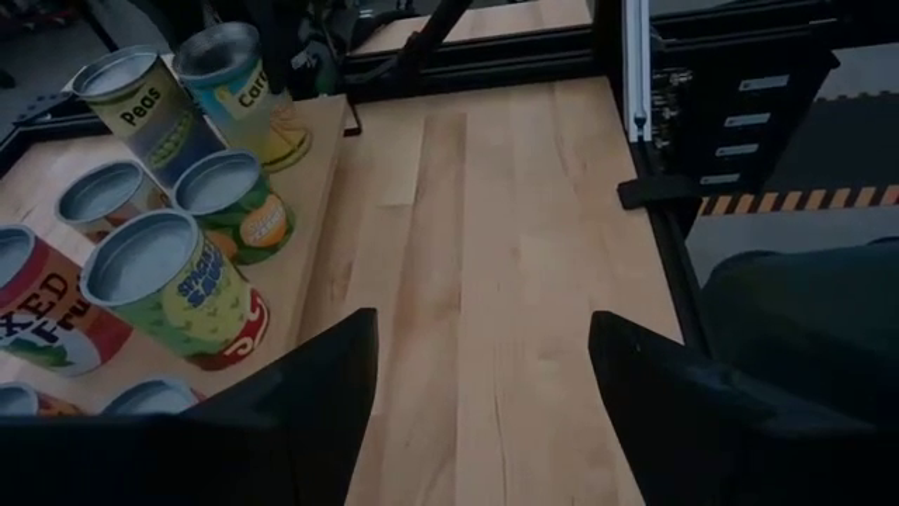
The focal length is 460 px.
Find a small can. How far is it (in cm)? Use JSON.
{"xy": [222, 194], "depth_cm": 31.4}
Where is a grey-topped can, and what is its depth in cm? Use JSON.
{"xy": [114, 194], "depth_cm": 33.3}
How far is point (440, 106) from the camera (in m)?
0.507
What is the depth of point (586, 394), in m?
0.293
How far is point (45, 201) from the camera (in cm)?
51.4
